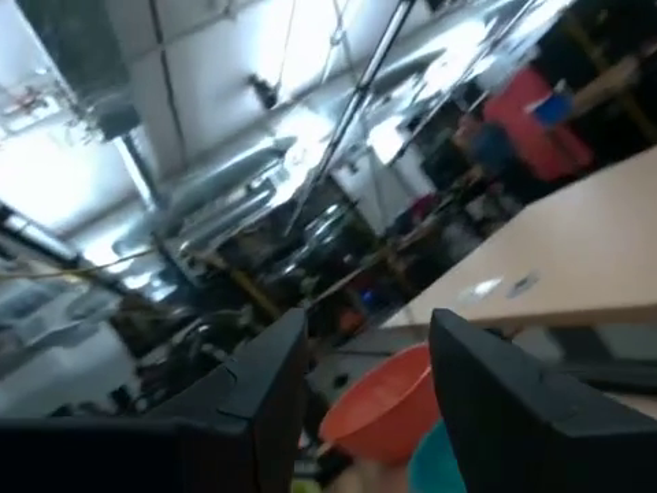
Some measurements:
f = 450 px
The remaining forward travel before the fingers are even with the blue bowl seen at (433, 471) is 25.1 centimeters.
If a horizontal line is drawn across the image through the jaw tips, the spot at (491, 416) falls below it.
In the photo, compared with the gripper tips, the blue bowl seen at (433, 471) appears lower.
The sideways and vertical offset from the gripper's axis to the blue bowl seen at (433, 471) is 9.8 centimeters right and 32.2 centimeters down.
